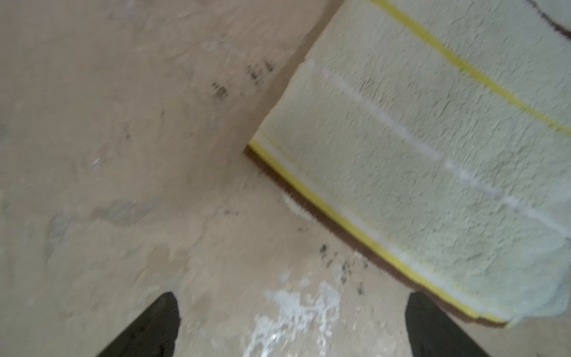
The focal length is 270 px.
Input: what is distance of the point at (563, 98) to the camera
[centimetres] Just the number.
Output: 14.4
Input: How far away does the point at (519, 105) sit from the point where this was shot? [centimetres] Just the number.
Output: 14.4
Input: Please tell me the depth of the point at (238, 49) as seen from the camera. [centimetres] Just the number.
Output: 17.2
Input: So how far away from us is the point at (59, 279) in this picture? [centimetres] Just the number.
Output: 16.6
